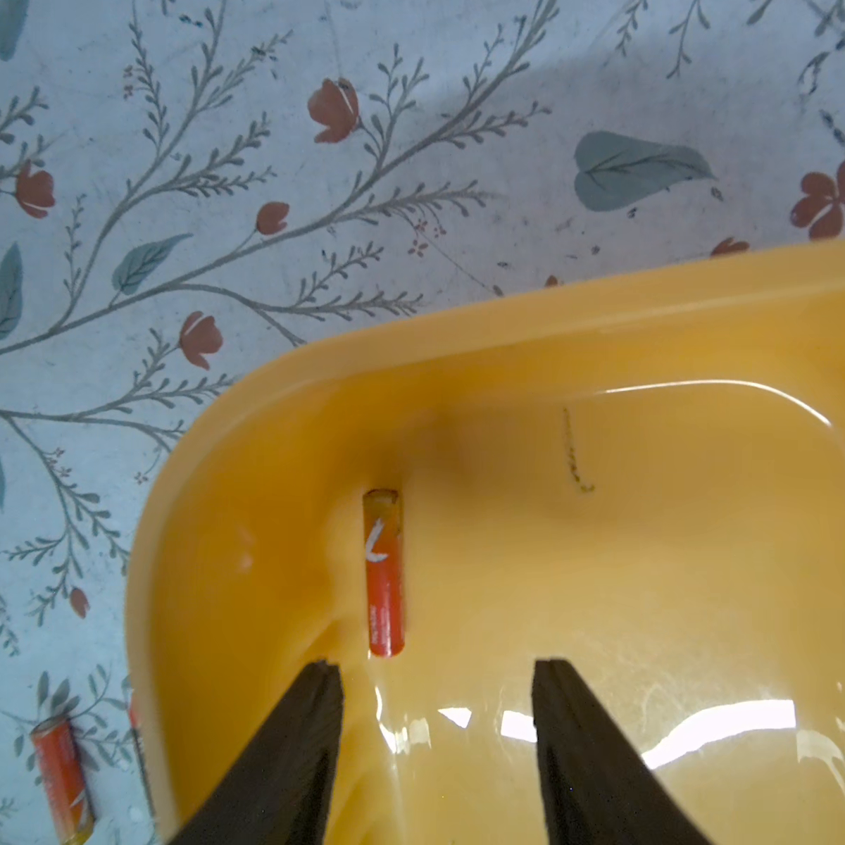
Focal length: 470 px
The sideways and vertical offset from the gripper's axis to the orange battery @ (380, 500) is 19 millimeters left and 11 millimeters up.
The forward offset of the orange battery @ (380, 500) from the gripper's fingertips along the gripper's pointing direction is 44 millimeters.
